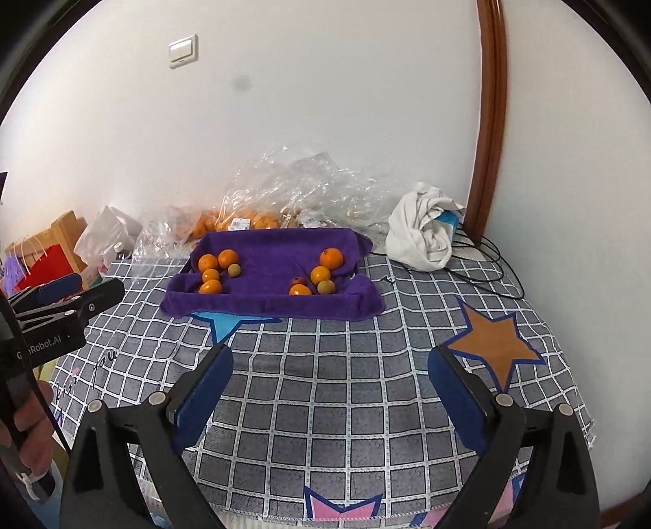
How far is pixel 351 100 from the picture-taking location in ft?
1.642

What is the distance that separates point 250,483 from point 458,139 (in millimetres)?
818

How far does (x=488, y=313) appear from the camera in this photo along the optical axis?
1.224ft

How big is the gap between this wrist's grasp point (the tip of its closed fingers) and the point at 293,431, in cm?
18.1

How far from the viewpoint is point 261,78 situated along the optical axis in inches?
17.87

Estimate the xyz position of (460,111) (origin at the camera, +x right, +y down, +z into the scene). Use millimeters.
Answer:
(349, -442, 496)

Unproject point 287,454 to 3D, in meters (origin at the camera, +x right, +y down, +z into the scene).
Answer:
(-0.046, 0.193, 0.219)

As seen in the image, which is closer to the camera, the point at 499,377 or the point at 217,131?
the point at 499,377

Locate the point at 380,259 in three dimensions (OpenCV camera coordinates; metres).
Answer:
(0.099, -0.034, 0.489)

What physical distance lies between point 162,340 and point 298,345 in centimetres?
22.6

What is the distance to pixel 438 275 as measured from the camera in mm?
460

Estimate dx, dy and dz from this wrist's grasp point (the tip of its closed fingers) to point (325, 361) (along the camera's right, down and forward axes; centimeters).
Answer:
(-0.7, 7.4, 18.8)

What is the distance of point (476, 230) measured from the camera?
65.1cm

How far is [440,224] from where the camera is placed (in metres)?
0.494

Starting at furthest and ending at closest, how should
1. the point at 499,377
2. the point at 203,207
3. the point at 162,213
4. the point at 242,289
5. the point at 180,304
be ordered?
the point at 203,207, the point at 162,213, the point at 242,289, the point at 180,304, the point at 499,377

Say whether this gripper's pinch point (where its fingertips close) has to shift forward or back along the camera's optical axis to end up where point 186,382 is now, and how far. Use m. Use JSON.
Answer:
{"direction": "back", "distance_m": 0.055}

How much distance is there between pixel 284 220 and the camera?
57.9 cm

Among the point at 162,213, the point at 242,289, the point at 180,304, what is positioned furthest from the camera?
the point at 162,213

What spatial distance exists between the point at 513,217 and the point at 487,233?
13.2 cm

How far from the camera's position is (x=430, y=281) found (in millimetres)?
444

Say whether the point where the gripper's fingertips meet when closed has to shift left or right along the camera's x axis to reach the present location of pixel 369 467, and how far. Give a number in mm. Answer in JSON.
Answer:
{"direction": "right", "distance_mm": 40}

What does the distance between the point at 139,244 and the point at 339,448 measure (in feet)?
1.980

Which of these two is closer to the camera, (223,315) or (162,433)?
(162,433)

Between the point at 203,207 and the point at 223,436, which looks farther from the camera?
the point at 203,207

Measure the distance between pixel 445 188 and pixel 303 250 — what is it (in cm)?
45.2

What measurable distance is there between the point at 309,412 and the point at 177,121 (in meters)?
0.743

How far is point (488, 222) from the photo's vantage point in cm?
61.2
